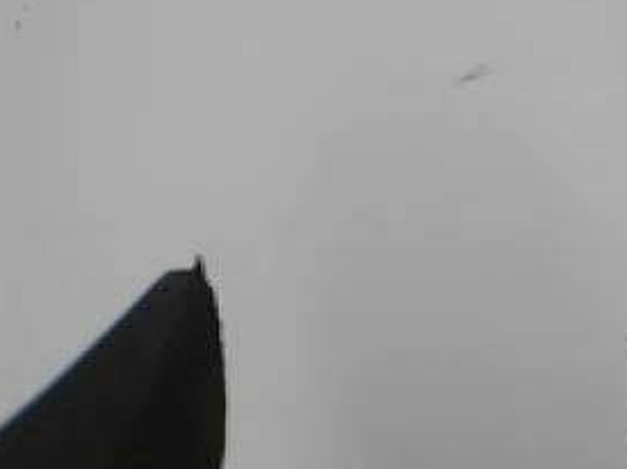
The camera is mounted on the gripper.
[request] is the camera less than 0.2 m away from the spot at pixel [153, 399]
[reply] yes
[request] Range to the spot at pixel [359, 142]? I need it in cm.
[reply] 36.7 cm
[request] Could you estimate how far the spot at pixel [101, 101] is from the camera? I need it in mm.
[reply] 388 mm
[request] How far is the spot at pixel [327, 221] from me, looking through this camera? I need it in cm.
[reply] 35.4 cm
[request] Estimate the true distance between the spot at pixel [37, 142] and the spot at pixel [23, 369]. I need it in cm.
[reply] 8.0 cm
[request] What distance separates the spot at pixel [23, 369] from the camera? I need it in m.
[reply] 0.346 m
